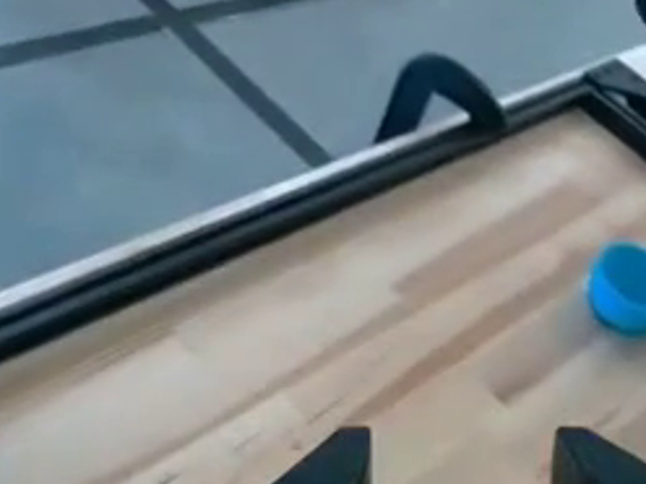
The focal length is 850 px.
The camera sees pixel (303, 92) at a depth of seven feet.
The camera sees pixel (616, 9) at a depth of ten feet.
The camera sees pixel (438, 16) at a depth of nine feet.
